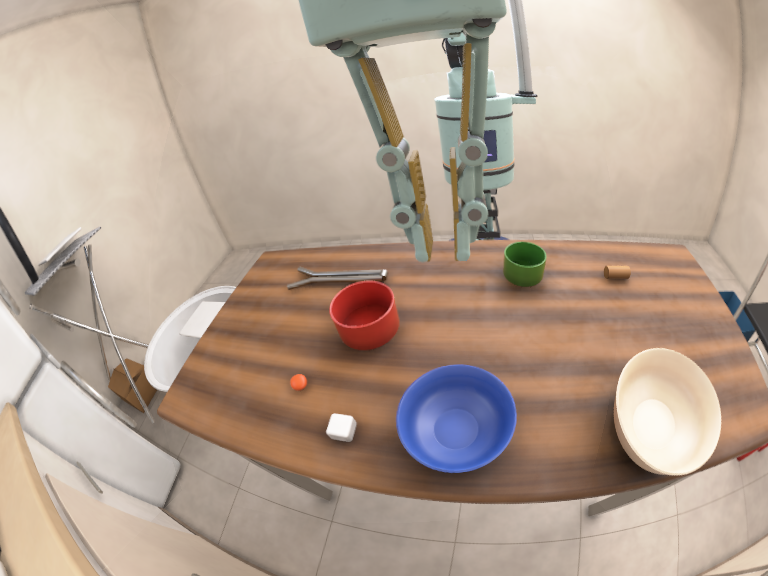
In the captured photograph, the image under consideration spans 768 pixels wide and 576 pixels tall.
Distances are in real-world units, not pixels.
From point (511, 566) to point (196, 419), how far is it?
1.031 metres

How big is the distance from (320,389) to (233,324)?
27.0cm

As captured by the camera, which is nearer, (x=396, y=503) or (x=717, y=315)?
(x=717, y=315)

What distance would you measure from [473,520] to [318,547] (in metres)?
0.562

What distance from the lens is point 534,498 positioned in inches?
9.44

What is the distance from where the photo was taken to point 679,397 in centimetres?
23.9

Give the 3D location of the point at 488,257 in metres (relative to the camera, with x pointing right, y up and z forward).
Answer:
(0.203, 0.059, 0.557)

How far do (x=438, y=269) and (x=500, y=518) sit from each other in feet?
2.957

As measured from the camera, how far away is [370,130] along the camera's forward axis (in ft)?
5.547

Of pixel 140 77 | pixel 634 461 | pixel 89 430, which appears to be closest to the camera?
pixel 634 461

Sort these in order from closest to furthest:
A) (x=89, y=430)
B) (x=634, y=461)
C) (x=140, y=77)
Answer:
(x=634, y=461)
(x=89, y=430)
(x=140, y=77)

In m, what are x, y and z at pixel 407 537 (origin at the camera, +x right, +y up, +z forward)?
(0.081, -0.858, 0.777)

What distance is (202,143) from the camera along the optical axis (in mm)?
1913

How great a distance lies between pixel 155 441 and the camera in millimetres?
1179

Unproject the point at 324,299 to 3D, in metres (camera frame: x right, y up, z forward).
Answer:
(-0.112, -0.022, 0.557)

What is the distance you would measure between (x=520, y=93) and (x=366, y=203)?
1.358m

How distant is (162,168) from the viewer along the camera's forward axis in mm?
1784

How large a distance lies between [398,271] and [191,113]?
2349 mm

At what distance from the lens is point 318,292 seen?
0.576 meters

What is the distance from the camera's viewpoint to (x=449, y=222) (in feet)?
6.651

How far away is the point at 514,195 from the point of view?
1.774 metres

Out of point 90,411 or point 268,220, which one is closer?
point 90,411

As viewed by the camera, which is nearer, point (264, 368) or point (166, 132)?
point (264, 368)
